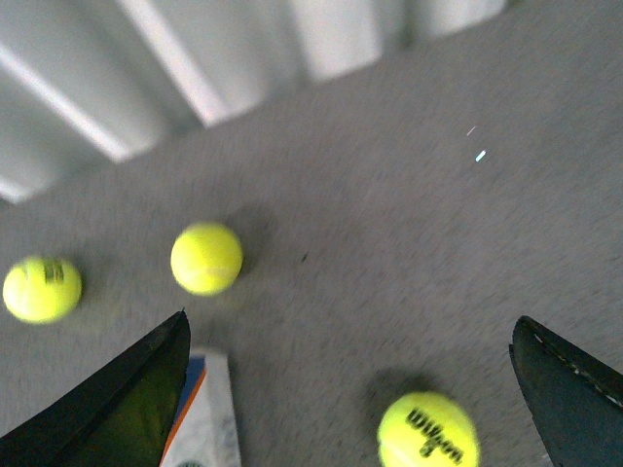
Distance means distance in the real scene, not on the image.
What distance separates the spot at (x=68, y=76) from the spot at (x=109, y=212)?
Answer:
Around 6.1 inches.
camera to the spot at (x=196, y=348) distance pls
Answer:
About 14.8 inches.
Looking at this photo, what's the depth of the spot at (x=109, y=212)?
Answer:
The depth is 18.6 inches.
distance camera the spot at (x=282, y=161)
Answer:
I'd say 17.1 inches.
